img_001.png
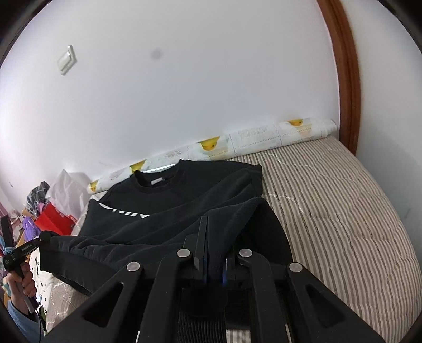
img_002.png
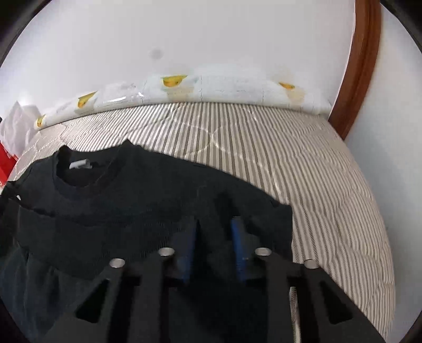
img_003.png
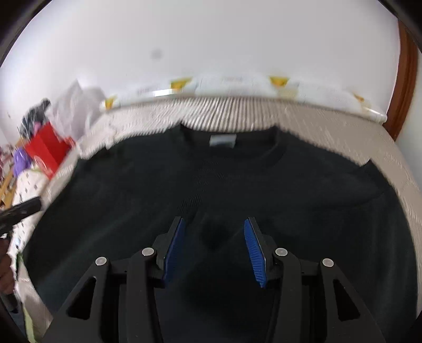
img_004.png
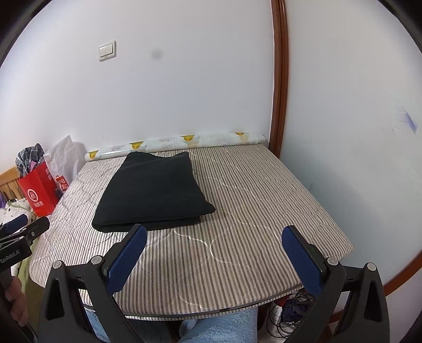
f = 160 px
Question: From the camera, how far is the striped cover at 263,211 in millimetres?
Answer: about 405 millimetres

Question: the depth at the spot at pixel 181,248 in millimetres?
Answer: about 311 millimetres

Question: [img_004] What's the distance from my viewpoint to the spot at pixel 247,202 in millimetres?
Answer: about 436 millimetres

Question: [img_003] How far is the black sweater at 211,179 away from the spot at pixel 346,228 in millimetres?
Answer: about 154 millimetres

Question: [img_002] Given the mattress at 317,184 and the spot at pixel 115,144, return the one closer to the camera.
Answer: the mattress at 317,184

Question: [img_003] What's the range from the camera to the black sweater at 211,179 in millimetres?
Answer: about 179 millimetres

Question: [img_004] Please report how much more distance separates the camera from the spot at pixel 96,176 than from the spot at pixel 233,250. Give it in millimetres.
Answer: about 224 millimetres

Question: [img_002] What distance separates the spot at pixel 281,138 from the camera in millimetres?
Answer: about 241 millimetres

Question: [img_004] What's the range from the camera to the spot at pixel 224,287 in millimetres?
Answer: about 244 millimetres

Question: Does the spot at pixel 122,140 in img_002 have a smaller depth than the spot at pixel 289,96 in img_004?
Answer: yes

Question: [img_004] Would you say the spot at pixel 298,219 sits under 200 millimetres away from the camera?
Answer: no

